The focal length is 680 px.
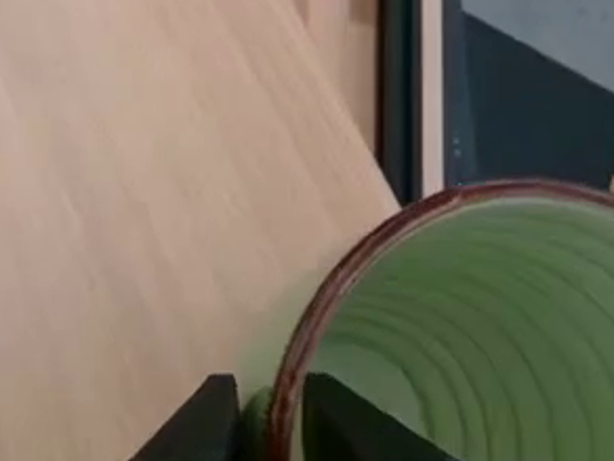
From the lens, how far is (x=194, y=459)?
2.80 inches

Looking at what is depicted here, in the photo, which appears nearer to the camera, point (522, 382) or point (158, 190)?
point (522, 382)

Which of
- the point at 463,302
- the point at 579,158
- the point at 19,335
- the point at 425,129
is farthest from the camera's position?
the point at 579,158

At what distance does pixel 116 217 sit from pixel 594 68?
1603 mm

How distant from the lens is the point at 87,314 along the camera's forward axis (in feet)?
0.64

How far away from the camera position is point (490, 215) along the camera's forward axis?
12.2cm

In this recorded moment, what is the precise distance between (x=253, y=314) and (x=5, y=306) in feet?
0.24

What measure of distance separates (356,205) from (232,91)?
0.06m

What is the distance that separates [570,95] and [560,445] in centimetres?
144.0

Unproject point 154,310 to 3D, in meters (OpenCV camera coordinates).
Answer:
(-0.046, 0.024, 0.201)

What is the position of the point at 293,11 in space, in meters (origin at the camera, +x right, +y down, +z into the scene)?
(-0.006, -0.073, 0.235)

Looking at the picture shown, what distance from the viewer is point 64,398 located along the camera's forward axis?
0.612ft

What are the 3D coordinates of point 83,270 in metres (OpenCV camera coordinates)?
(-0.067, 0.012, 0.196)

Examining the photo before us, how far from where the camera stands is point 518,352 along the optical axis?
0.473ft

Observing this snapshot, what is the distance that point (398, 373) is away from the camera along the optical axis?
15.9cm

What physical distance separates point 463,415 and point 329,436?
76mm

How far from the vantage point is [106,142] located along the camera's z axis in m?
0.21

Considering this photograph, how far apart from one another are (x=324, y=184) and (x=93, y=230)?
0.08m

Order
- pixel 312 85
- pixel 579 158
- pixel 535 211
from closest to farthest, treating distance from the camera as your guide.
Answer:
pixel 535 211, pixel 312 85, pixel 579 158

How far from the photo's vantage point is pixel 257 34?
9.00 inches

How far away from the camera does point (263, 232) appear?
0.715 ft

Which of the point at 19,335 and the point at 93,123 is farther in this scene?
the point at 93,123

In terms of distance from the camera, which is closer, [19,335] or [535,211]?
[535,211]
